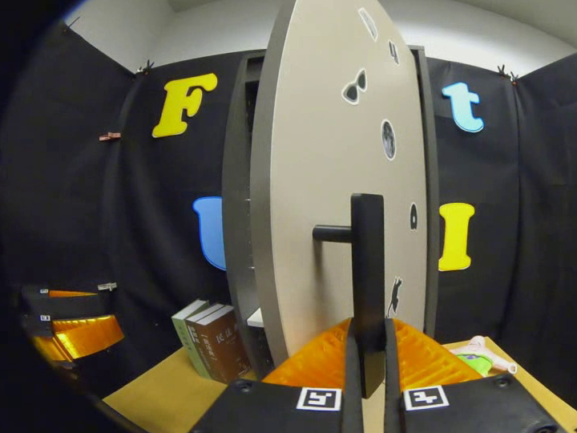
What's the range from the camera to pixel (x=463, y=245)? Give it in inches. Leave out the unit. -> 33.8
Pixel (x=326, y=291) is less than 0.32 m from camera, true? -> Yes.
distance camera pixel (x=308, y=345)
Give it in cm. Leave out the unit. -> 11.4
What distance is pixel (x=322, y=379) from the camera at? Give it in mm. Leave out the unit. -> 82
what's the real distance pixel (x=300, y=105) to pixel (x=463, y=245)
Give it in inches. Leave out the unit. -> 40.4
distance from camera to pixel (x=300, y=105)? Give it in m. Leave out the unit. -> 0.133
